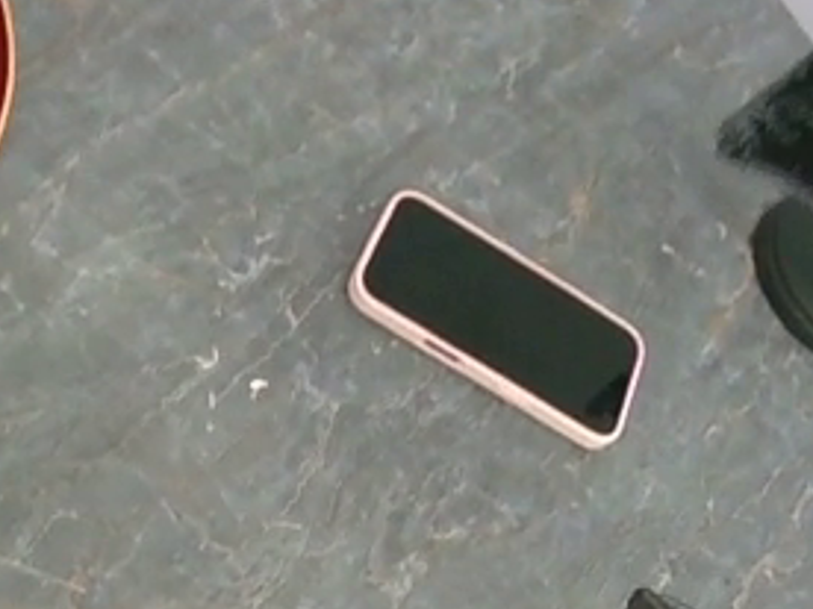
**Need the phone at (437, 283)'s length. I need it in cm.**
15.1

